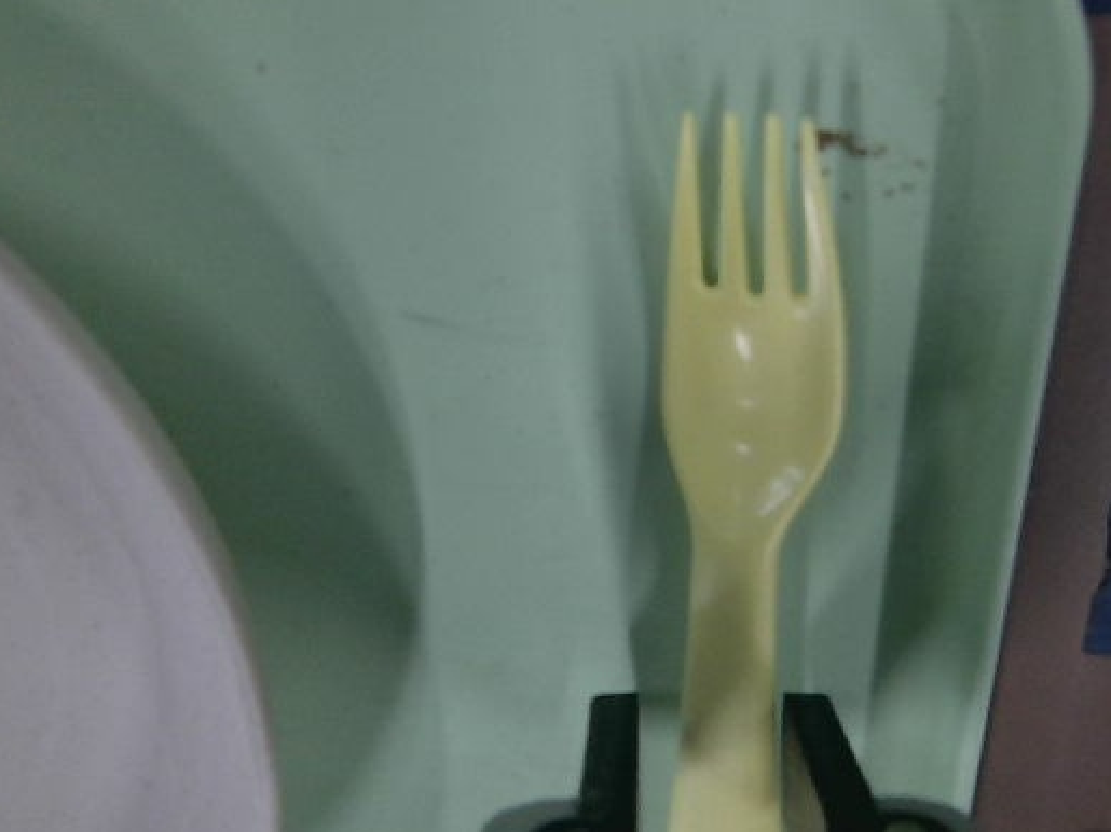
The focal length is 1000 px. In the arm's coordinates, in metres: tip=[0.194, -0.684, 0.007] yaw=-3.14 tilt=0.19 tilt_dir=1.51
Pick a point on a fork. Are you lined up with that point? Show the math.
Fork: pixel (753, 354)
Going straight down, the gripper lands at: (712, 764)
Offset right in the picture: about 0.005 m
Offset up in the picture: about 0.069 m
Picture right, in the arm's axes = (cos(yaw), sin(yaw)) = (cos(-3.14), sin(-3.14)) = (-1.000, -0.002)
Picture up, in the arm's axes = (-sin(yaw), cos(yaw)) = (0.002, -1.000)
Move = offset right * picture right + offset up * picture up = 0.005 * (-1.000, -0.002) + 0.069 * (0.002, -1.000) = (-0.005, -0.069) m
Goal = tip + move = (0.194, -0.684) + (-0.005, -0.069) = (0.189, -0.753) m
Distance to move = sqrt((-0.005)^2 + (-0.069)^2) = 0.069 m
Lined up (within 0.02 m)? 0.069 >= 0.02, so no
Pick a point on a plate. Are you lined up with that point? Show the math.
Plate: pixel (106, 772)
Going straight down, the gripper lands at: (712, 764)
Offset right in the picture: about -0.095 m
Offset up in the picture: about 0.002 m
Picture right, in the arm's axes = (cos(yaw), sin(yaw)) = (cos(-3.14), sin(-3.14)) = (-1.000, -0.002)
Picture up, in the arm's axes = (-sin(yaw), cos(yaw)) = (0.002, -1.000)
Move = offset right * picture right + offset up * picture up = -0.095 * (-1.000, -0.002) + 0.002 * (0.002, -1.000) = (0.095, -0.002) m
Goal = tip + move = (0.194, -0.684) + (0.095, -0.002) = (0.289, -0.686) m
Distance to move = sqrt(0.095^2 + (-0.002)^2) = 0.095 m
Lined up (within 0.02 m)? 0.095 >= 0.02, so no
